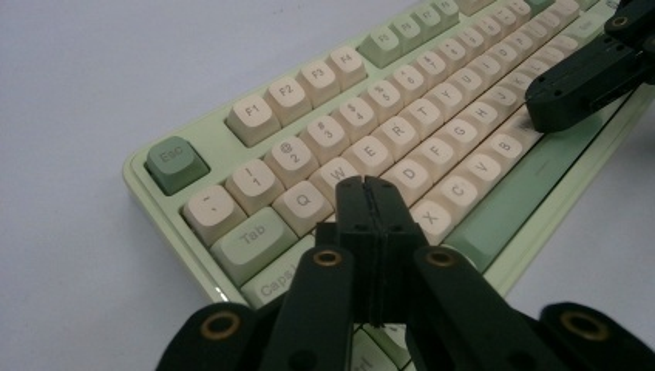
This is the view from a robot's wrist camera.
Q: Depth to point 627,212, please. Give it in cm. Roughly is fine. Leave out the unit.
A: 18
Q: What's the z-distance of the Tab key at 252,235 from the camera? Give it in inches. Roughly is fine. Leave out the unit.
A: 5
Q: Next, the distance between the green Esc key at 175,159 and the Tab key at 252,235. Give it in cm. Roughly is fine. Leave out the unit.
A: 4
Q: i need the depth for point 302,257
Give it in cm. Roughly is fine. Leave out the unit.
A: 7
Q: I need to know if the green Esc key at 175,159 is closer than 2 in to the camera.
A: no
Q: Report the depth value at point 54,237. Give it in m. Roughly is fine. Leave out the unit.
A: 0.15
